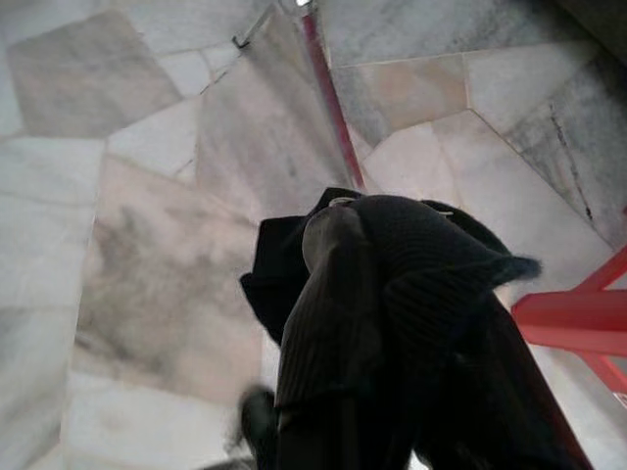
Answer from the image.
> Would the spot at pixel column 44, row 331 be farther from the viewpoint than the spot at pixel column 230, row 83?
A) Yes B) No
B) No
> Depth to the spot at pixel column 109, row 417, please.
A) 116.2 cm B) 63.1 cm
B) 63.1 cm
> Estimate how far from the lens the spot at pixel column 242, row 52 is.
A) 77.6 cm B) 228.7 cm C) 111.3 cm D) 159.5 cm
A) 77.6 cm
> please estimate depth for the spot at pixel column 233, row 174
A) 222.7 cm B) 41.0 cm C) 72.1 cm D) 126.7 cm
C) 72.1 cm
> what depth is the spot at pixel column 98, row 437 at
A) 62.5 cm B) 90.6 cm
A) 62.5 cm
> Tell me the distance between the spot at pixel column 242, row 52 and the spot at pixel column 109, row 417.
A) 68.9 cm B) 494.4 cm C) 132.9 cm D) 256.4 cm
A) 68.9 cm
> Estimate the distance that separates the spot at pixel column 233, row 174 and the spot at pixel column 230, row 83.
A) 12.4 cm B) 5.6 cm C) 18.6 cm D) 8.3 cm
C) 18.6 cm
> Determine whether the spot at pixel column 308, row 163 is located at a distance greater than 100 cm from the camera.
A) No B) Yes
A) No
